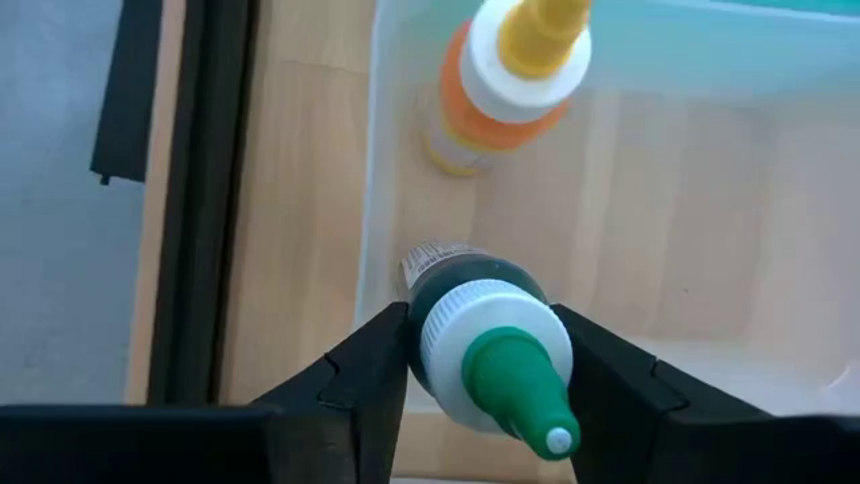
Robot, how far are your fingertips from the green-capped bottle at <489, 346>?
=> Around 1.4 inches to the green-capped bottle at <489, 346>.
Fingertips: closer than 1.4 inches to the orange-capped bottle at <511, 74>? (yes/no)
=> no
